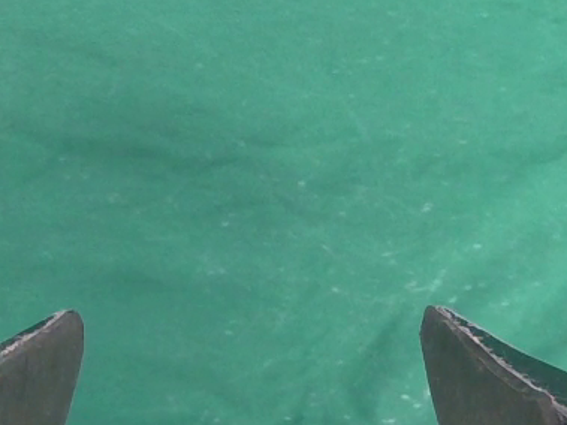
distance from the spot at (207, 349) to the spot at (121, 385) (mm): 38
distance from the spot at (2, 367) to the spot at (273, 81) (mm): 168
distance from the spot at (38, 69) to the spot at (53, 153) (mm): 31
